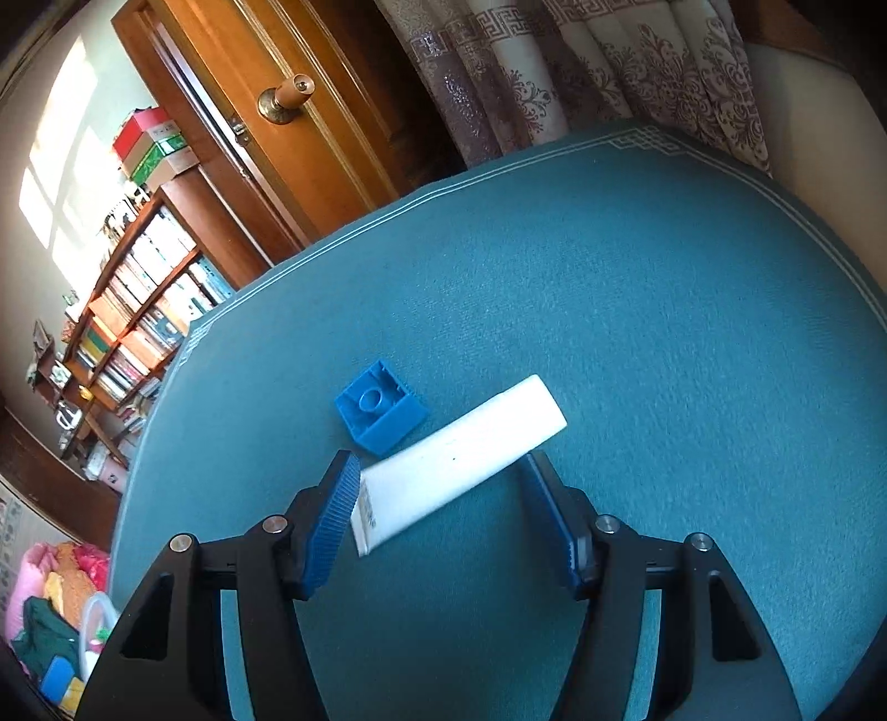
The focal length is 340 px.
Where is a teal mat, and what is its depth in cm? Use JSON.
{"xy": [638, 311], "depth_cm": 14.1}
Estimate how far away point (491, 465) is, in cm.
12.3
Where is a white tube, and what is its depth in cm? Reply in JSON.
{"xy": [460, 463], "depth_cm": 12.7}
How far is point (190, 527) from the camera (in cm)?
18.9
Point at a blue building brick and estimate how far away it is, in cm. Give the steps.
Location: (380, 414)
Opposite edges: (350, 436), (404, 386)
Size in pixels = sqrt((404 - 350)^2 + (436 - 386)^2) = 74 px
Actual size: about 3.2 cm
Depth = focal length * actual size / size in pixels = 340 * 3.2 / 74 = 14.7 cm
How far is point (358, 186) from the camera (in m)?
0.536
